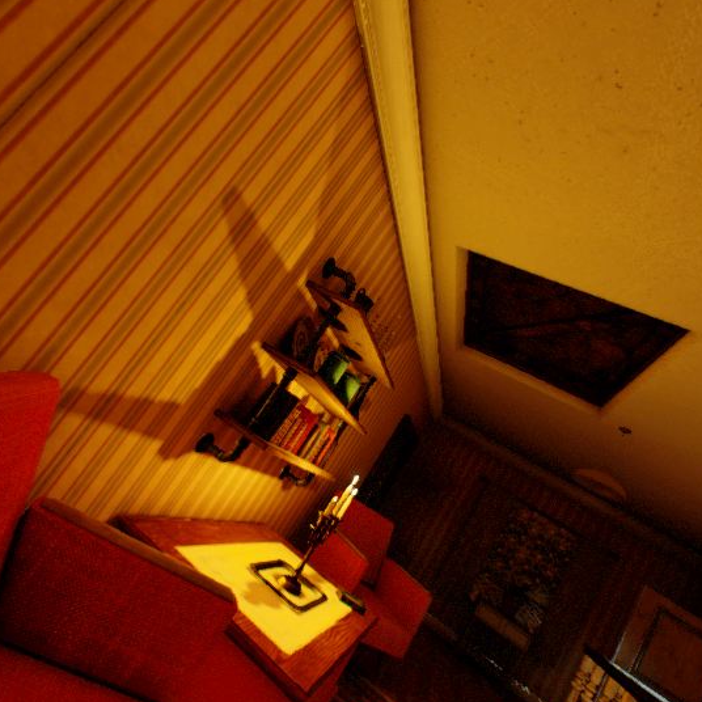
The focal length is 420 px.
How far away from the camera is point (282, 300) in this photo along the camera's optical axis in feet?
7.36

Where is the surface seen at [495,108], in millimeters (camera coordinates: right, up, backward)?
(687, 1159, -2059)

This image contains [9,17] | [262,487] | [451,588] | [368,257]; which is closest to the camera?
[9,17]

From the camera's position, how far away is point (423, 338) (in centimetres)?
473

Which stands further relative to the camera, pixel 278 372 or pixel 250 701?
pixel 278 372

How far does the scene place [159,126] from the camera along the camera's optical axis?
130 cm

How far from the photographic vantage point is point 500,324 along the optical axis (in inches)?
170

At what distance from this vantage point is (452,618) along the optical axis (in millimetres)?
6705

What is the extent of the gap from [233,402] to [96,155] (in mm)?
1385

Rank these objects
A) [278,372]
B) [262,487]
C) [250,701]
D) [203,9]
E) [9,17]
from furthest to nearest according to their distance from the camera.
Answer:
[262,487] > [278,372] > [250,701] > [203,9] > [9,17]

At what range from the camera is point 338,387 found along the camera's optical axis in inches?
115

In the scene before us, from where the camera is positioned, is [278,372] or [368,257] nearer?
[278,372]

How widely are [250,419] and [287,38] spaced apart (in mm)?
1698

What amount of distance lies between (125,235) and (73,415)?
679mm

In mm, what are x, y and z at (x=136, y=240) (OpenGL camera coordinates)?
(-723, 370, -1398)

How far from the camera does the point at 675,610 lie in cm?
538

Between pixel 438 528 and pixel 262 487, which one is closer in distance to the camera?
pixel 262 487

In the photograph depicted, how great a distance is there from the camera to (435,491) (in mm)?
7523

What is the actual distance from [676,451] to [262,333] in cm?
408

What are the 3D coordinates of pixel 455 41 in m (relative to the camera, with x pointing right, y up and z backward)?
(0.45, 1.36, -1.90)

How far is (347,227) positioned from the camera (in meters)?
2.47

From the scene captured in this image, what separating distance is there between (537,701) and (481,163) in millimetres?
7467

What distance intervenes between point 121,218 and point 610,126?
1.97 m
